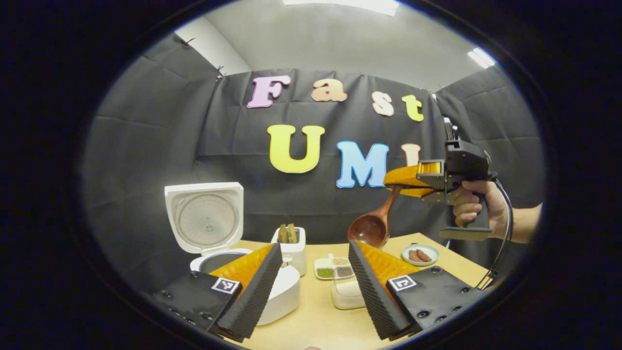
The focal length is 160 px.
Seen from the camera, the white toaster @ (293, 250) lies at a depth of 20.2 in.
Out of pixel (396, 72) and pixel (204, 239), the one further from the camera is pixel (396, 72).
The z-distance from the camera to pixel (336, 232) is 37.0 in.
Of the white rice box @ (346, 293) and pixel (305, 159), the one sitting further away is pixel (305, 159).
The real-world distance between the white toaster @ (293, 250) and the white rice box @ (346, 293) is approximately 10.9 in.
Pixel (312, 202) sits 36.9 in from the camera.
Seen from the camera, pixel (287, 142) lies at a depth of 36.7 in.
